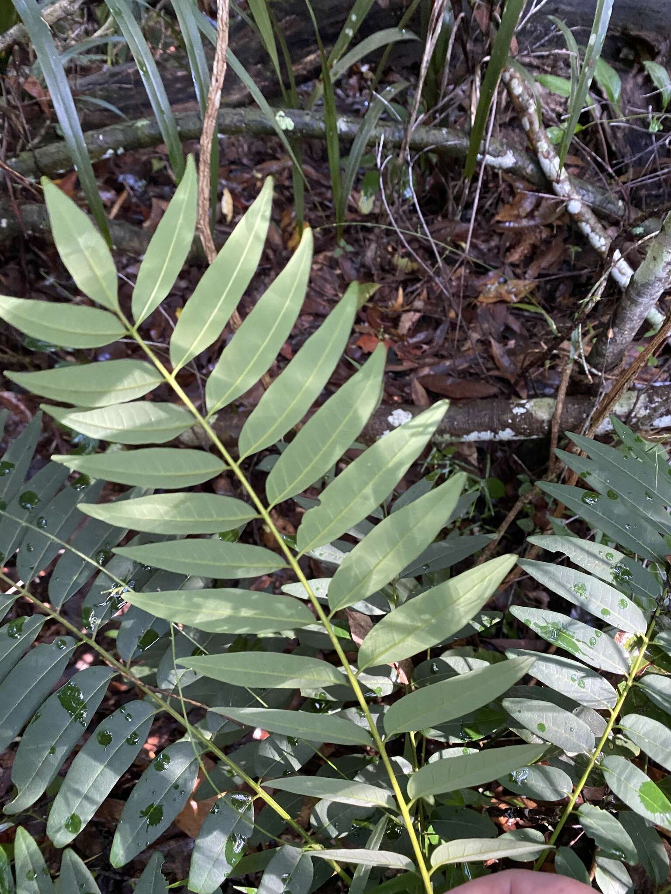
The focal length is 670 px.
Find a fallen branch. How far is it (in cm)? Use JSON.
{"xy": [304, 131], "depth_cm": 69.3}
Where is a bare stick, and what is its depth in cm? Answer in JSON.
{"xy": [564, 180], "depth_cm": 67.9}
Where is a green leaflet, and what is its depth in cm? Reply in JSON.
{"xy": [222, 283], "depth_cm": 28.9}
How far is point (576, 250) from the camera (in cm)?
76.5
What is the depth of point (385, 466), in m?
0.28
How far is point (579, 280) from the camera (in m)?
0.76
